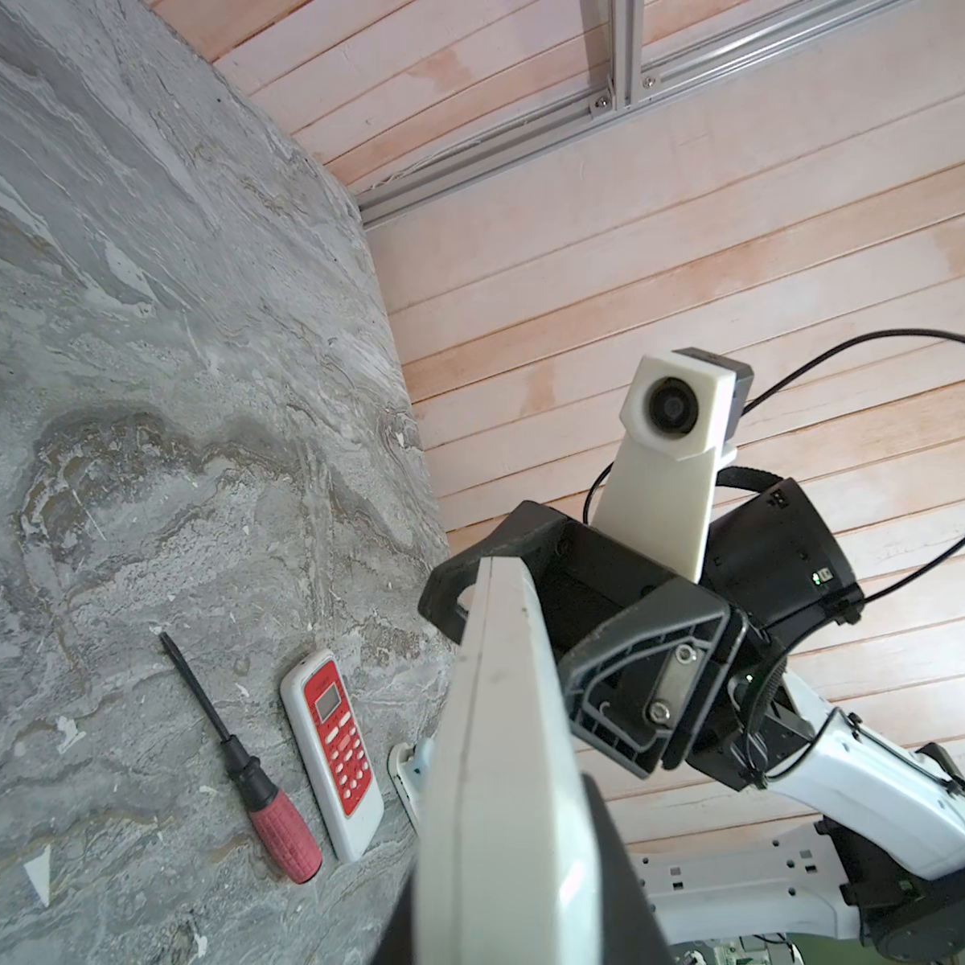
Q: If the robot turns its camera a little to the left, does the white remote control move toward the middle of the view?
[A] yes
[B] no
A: [A] yes
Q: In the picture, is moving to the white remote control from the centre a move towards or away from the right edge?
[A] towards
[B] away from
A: [B] away from
